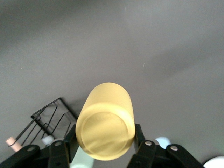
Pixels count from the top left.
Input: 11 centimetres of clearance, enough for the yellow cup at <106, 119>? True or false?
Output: true
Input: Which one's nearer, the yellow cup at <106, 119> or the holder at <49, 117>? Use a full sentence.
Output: Comparing the yellow cup at <106, 119> and the holder at <49, 117>, the smaller distance from the camera belongs to the yellow cup.
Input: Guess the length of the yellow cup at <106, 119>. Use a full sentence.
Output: The overall length of the yellow cup at <106, 119> works out to 9.3 centimetres.
